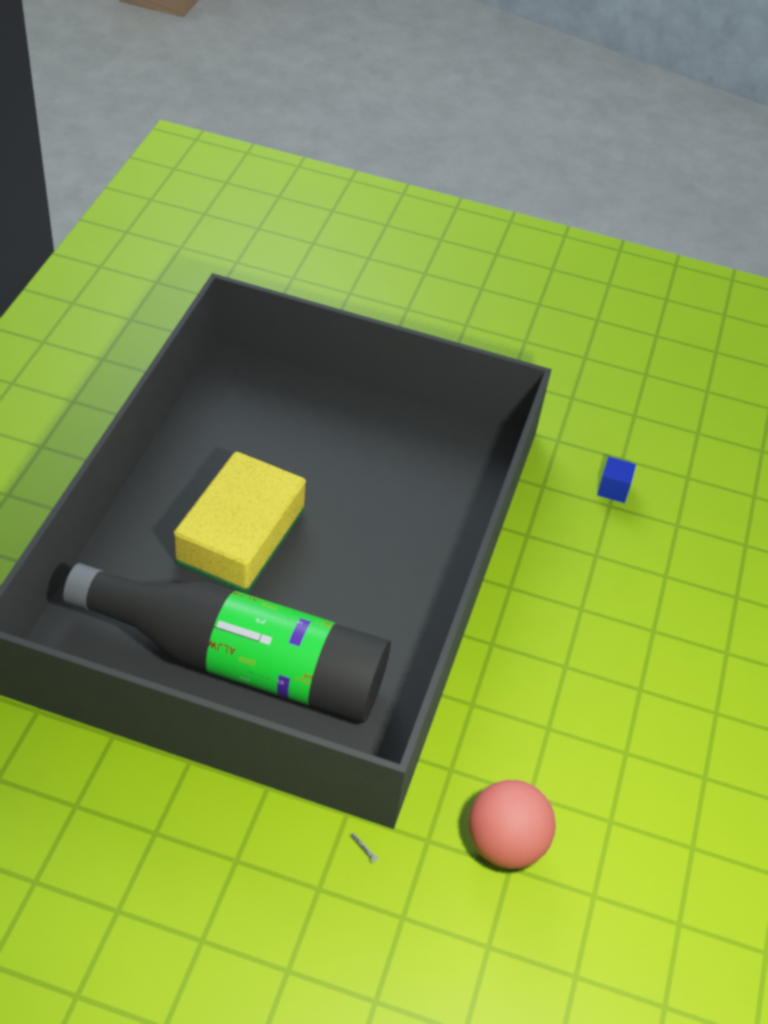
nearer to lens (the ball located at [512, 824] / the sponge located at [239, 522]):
the ball
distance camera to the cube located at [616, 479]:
107.7 centimetres
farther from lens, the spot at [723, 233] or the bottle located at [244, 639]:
the spot at [723, 233]
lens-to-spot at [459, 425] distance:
113.2 centimetres
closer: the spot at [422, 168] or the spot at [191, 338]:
the spot at [191, 338]
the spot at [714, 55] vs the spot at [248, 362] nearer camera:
the spot at [248, 362]
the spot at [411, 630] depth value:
98.6 centimetres
